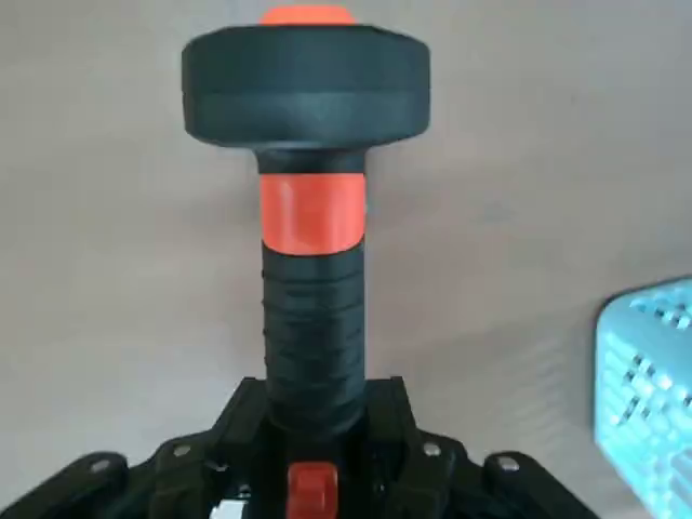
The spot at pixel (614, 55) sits 30.0 cm from the camera.
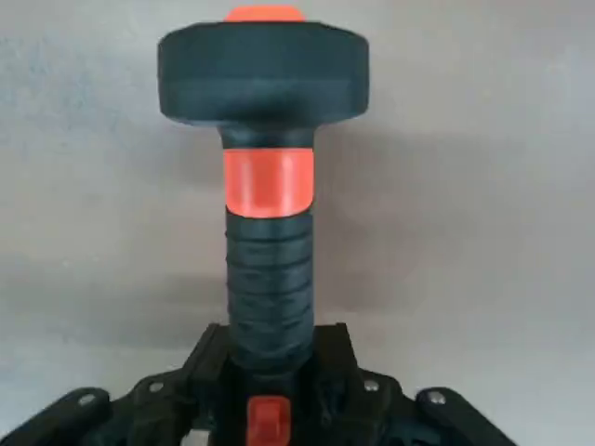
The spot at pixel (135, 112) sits 19.1 cm from the camera.
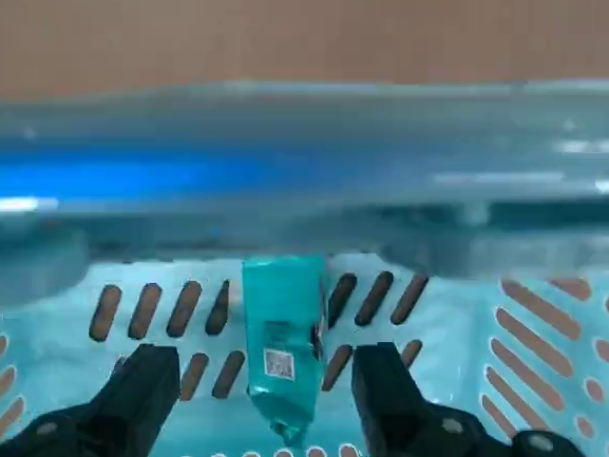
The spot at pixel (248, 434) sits 25.1 cm from the camera.
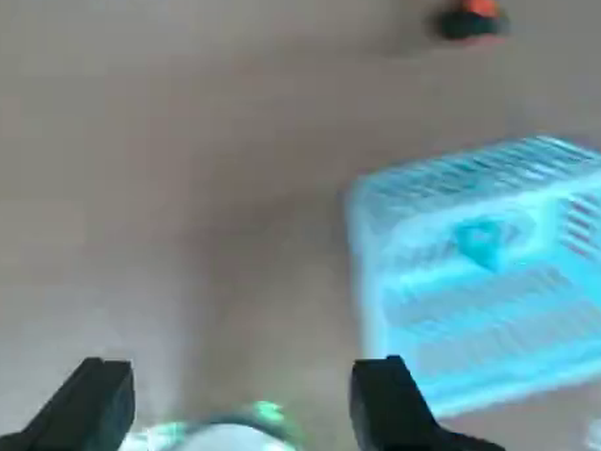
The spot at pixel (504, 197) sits 43.6 cm from the camera.
